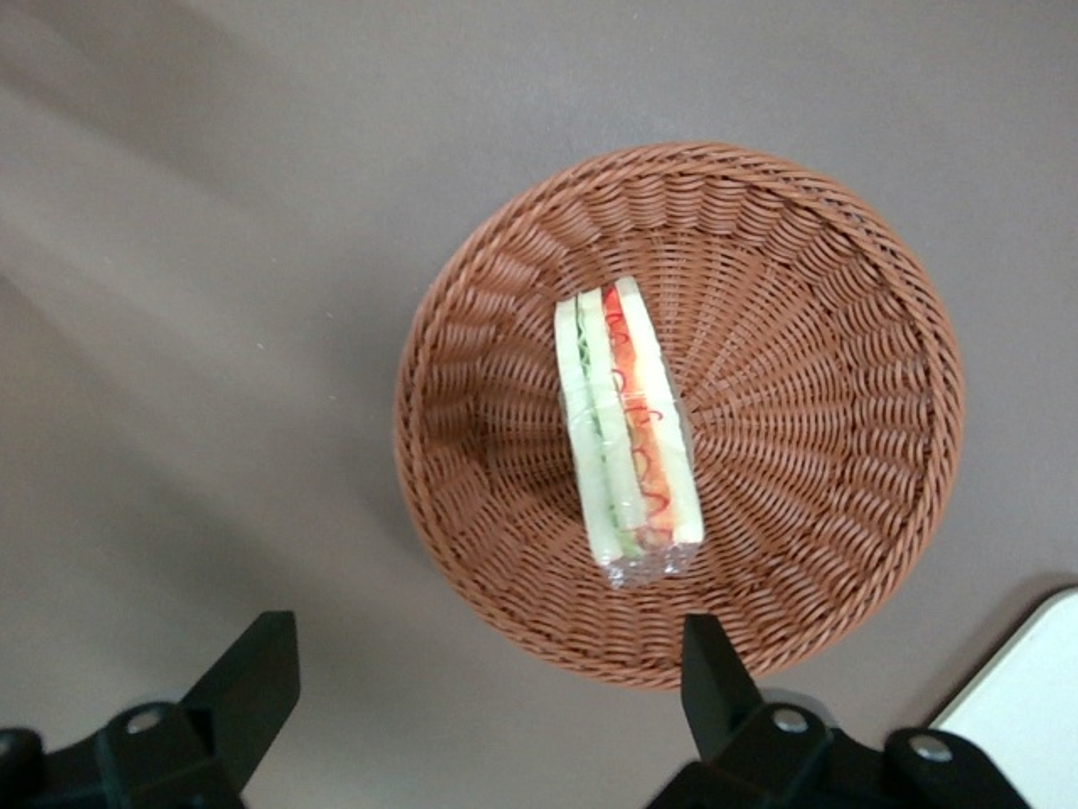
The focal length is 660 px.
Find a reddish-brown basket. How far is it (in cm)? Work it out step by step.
Position in the image: (809, 272)
Edge pixels: (398, 459), (960, 369)
Size in the image = √((960 - 398)² + (459 - 369)²) = 569 px
Actual size ≈ 29.2 cm
Depth = focal length × actual size / size in the image = 660 × 29.2 / 569 = 33.9 cm
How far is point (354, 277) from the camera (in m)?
0.388
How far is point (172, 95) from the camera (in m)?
0.372
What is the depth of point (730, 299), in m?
0.366
